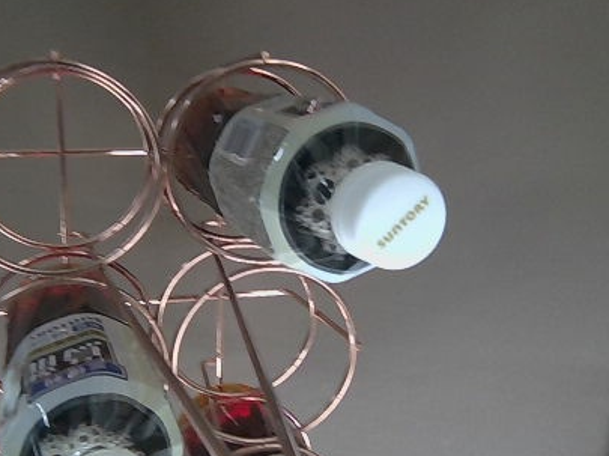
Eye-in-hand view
Point (539, 351) appears at a camera distance of 0.491 m.
In terms of distance to the camera, between point (265, 139) and point (512, 256) the larger belongs to point (512, 256).
Seen from the camera, point (57, 133) lies at a depth of 0.461 m.
Measured in 3D, the distance from point (578, 6) to point (481, 21) is 0.058 m.
